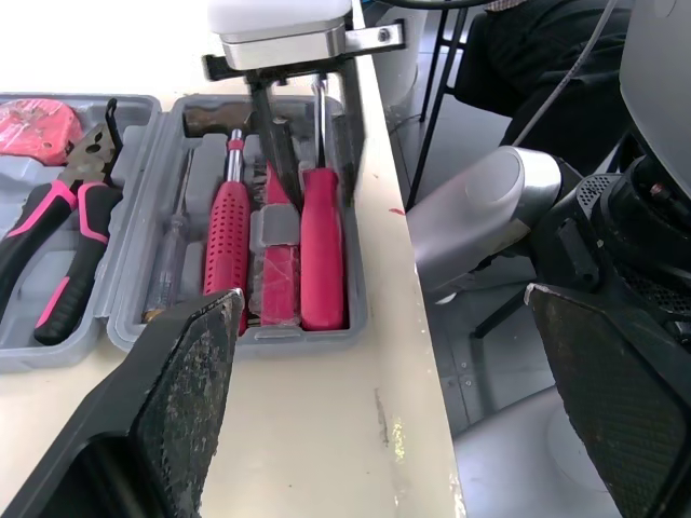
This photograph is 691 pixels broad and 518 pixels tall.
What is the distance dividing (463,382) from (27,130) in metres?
0.88

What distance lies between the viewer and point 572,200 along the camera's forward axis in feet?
1.04

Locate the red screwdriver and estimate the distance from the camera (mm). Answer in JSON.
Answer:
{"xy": [320, 247], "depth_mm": 213}

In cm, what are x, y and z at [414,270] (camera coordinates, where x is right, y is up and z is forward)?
(3.7, -0.7, 24.1)

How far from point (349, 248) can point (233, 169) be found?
9.1 cm

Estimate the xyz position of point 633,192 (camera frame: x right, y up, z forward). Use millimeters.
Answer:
(176, 41, 261)

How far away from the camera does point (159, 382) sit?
0.202 ft

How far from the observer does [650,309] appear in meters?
0.25

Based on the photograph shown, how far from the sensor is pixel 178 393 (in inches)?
2.62

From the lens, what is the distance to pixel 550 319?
95mm

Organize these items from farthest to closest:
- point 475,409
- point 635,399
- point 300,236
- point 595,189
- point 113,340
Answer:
point 475,409 → point 595,189 → point 300,236 → point 113,340 → point 635,399

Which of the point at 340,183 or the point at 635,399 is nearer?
the point at 635,399

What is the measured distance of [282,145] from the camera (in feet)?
0.70

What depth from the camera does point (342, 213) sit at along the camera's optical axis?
23.2 cm

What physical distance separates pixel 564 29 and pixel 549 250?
2.035 feet

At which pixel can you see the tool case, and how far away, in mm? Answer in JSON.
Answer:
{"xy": [134, 216], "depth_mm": 223}

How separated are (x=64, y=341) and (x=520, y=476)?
271mm

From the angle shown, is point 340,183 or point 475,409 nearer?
point 340,183

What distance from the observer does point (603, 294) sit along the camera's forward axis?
0.909ft

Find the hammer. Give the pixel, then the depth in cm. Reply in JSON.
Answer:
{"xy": [227, 239], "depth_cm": 22.0}
